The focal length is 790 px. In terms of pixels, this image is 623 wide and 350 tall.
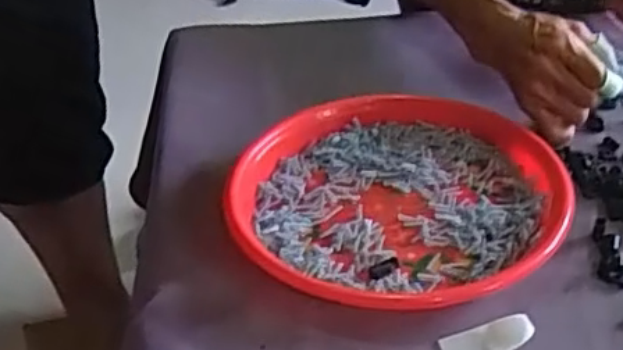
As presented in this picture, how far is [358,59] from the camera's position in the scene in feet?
2.64

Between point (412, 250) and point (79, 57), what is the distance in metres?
0.55

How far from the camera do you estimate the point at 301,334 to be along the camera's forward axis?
48.2 cm

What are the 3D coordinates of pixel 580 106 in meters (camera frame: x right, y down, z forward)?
(0.212, -0.055, 0.603)

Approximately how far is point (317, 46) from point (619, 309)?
45.0 centimetres

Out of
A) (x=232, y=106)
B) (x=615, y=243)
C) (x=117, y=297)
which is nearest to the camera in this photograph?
(x=615, y=243)

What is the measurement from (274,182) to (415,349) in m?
0.19

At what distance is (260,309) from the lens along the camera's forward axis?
49.9cm

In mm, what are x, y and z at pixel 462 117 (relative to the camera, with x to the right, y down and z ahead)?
(122, -47, 629)

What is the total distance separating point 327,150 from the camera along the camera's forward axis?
62.2cm

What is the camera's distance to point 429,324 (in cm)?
48.0

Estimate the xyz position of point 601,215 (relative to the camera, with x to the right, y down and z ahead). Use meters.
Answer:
(0.207, 0.029, 0.542)

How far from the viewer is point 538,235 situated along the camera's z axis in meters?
0.51

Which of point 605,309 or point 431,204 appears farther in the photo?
point 431,204

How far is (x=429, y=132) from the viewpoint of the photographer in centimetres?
63.4

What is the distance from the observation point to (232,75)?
0.82m

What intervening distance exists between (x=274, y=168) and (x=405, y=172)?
0.10m

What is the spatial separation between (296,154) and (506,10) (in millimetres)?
216

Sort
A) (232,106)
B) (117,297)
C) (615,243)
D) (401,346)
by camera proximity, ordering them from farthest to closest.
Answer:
(117,297)
(232,106)
(615,243)
(401,346)

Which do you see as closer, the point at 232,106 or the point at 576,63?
the point at 576,63

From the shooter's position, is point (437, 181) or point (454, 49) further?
point (454, 49)

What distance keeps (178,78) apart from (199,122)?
0.158ft

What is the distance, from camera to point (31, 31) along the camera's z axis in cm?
79.5
